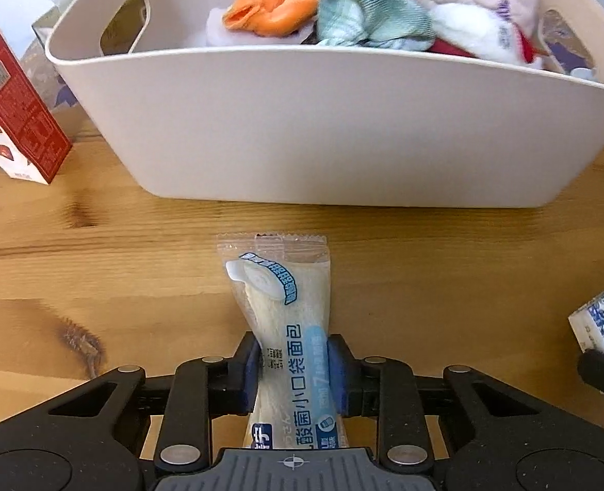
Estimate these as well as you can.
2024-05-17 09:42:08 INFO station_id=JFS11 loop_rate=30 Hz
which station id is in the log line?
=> The station id is JFS11.
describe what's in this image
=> A black gripper is at a clear packet with blue Chinese print on a wooden table, in front of a white bin holding cloth items, with parts of other packages at the edges.
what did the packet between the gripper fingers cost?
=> Can't tell from the photo.
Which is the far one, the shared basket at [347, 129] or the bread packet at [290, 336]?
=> shared basket
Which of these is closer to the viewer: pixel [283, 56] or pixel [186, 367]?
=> pixel [186, 367]
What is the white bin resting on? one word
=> Table
